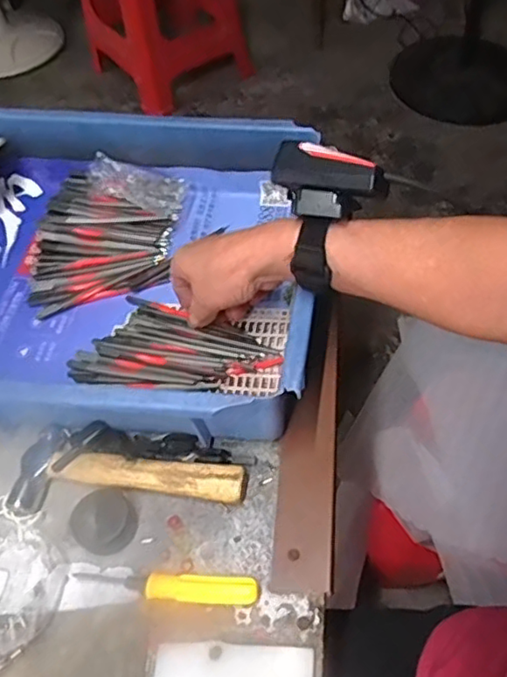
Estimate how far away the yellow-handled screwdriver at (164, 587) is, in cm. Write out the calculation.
Edges: (71, 577), (259, 587)
Physical span across the line of sight ≈ 12.0 cm
Apparent span = √((259 − 71)² + (587 − 577)²) = 188 px
Focal length ≈ 600 px
Distance = focal length × physical span / apparent span = 600 × 12.0 / 188 = 38.3 cm
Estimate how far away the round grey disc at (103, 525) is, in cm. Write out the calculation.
Edges: (68, 522), (138, 522)
Physical span across the line of sight ≈ 4.6 cm
Apparent span = 138 − 68 = 70 px
Distance = focal length × physical span / apparent span = 600 × 4.6 / 70 = 39.4 cm
